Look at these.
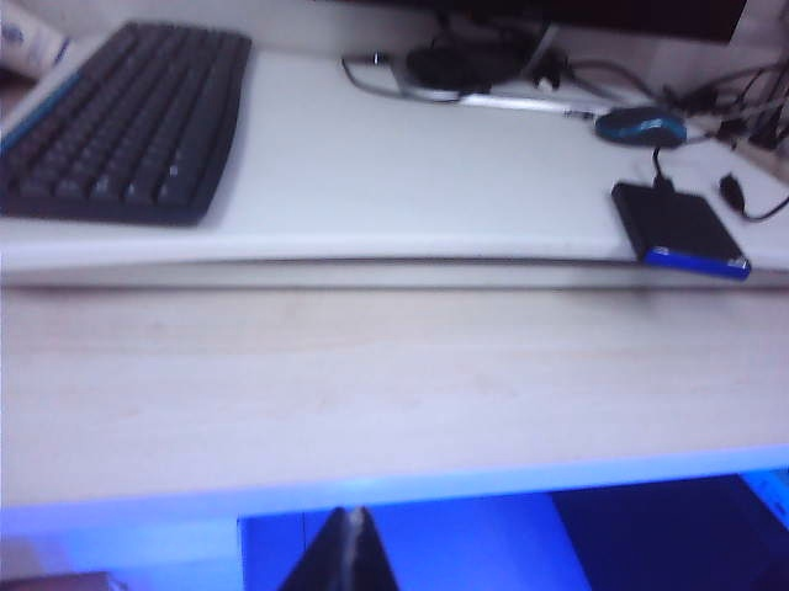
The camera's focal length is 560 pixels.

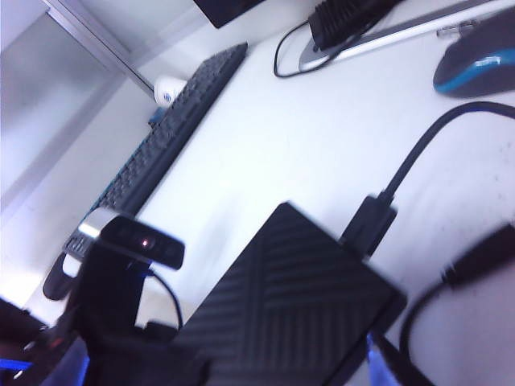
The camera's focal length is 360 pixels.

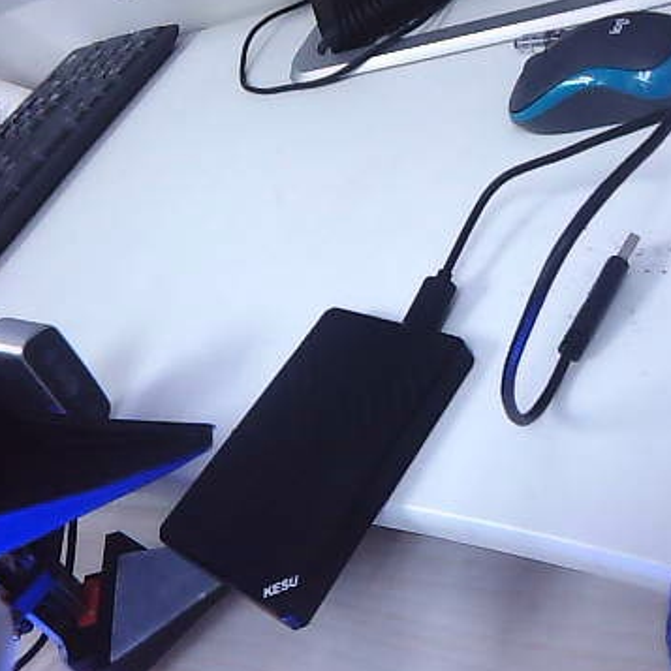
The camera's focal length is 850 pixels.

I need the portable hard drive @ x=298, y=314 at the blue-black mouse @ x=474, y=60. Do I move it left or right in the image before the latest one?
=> Right.
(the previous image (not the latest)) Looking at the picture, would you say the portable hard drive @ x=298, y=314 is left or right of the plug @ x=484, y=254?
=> Left.
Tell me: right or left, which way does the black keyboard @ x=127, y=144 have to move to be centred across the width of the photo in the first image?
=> Right.
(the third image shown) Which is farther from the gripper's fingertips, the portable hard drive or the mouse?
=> The mouse.
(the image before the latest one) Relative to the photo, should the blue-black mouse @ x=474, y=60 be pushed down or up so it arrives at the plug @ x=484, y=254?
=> Down.
